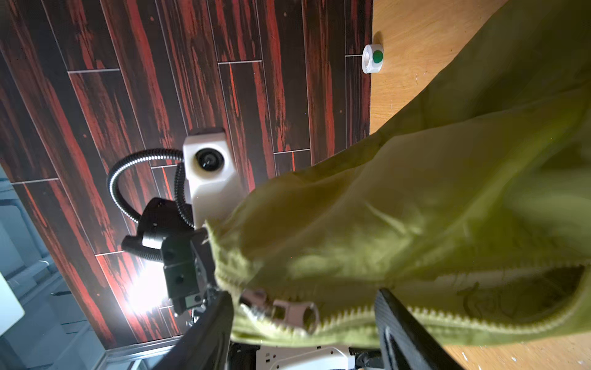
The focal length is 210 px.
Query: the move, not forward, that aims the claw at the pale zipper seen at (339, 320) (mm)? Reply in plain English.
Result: Approximately 18 mm right and 6 mm down.
